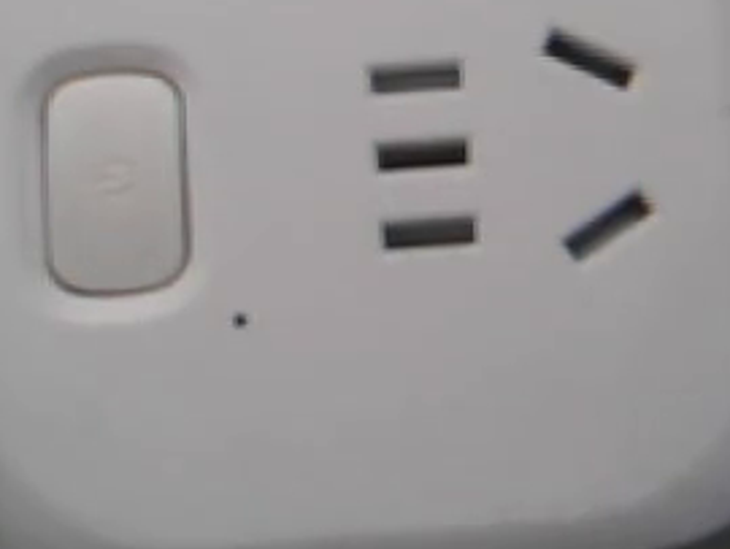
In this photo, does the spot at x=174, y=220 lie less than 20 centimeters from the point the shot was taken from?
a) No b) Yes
b
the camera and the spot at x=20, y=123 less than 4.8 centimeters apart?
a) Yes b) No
b
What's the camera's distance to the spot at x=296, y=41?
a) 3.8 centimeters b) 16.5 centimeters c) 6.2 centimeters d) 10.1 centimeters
d
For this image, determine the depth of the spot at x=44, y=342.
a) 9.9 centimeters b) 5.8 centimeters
a
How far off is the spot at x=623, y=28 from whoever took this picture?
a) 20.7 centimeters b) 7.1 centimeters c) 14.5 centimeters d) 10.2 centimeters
d
